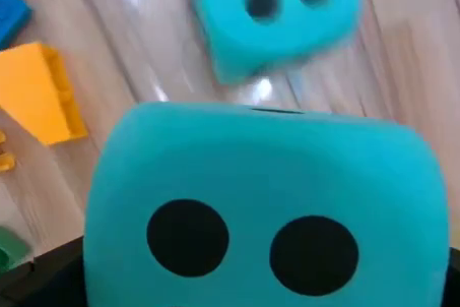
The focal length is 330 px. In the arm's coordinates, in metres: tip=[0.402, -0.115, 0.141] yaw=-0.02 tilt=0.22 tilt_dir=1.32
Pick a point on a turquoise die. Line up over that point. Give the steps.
Turquoise die: pixel (266, 227)
Going straight down, the gripper lands at: (252, 235)
Error right in the image ≈ -0.004 m
Error up in the image ≈ 0.015 m
Image right, in the arm's axes = (cos(yaw), sin(yaw)) = (cos(-0.02), sin(-0.02)) = (1.000, -0.020)
Image up, in the arm's axes = (-sin(yaw), cos(yaw)) = (0.020, 1.000)
Move = error right · image right + error up · image up = -0.004 · (1.000, -0.020) + 0.015 · (0.020, 1.000) = (-0.004, 0.015) m
Target = tip + move = (0.402, -0.115) + (-0.004, 0.015) = (0.398, -0.100) m
Distance to move = √((-0.004)² + 0.015²) = 0.016 m
Lined up before moving (within 0.02 m)? 0.016 < 0.02, so yes
